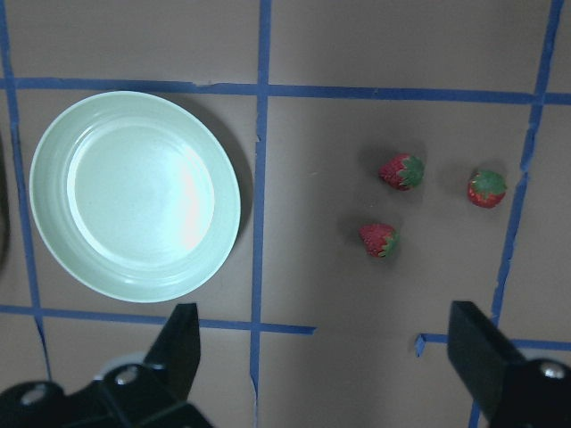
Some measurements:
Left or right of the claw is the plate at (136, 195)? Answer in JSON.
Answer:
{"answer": "left"}
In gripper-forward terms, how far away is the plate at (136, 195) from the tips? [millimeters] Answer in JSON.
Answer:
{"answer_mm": 239}
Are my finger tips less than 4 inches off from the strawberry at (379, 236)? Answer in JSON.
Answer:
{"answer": false}
